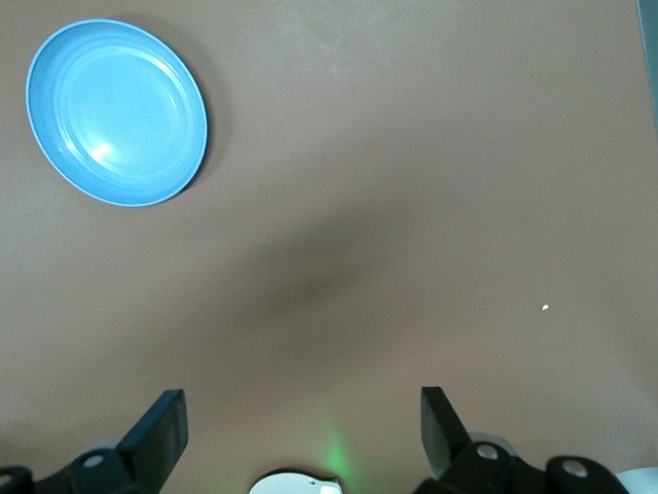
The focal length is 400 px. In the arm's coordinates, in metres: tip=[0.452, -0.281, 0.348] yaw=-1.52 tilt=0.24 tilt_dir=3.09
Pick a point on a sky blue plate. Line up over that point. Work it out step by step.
Sky blue plate: pixel (116, 114)
Where the gripper would land: (325, 197)
Error right in the picture: about -0.238 m
Error up in the picture: about 0.101 m
Picture right, in the arm's axes = (cos(yaw), sin(yaw)) = (cos(-1.52), sin(-1.52)) = (0.051, -0.999)
Picture up, in the arm's axes = (-sin(yaw), cos(yaw)) = (0.999, 0.051)
Move = error right * picture right + error up * picture up = -0.238 * (0.051, -0.999) + 0.101 * (0.999, 0.051) = (0.089, 0.243) m
Goal = tip + move = (0.452, -0.281) + (0.089, 0.243) = (0.541, -0.038) m
Distance to move = sqrt(0.089^2 + 0.243^2) = 0.259 m
Lined up before the move (within 0.02 m)? 0.259 >= 0.02, so no
